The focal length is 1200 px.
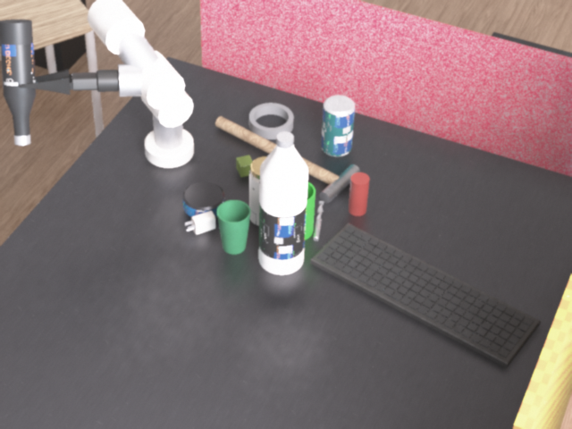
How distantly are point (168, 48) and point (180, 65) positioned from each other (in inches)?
62.56

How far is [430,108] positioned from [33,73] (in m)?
1.01

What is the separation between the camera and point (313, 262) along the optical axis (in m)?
2.34

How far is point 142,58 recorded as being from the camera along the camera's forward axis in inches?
89.17

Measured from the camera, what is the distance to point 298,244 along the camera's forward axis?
7.506 ft

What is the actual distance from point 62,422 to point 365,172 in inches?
33.88

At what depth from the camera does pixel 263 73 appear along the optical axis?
3.00 metres

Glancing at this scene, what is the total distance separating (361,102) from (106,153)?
0.68 meters

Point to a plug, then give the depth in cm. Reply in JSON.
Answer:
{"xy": [202, 222], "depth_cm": 238.2}

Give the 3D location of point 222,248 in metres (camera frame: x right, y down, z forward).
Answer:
(-0.124, 0.066, 2.375)

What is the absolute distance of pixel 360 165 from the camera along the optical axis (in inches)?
100.95

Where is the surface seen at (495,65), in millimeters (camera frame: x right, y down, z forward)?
(469, -333, 2692)

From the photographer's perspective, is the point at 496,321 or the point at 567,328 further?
the point at 496,321

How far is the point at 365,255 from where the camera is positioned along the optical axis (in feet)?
7.70

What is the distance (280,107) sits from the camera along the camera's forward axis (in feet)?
8.73

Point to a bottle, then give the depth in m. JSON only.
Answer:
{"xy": [18, 73], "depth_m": 2.219}

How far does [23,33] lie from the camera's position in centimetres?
220.5

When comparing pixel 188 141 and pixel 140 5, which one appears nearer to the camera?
pixel 188 141

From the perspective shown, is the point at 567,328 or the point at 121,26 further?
the point at 121,26
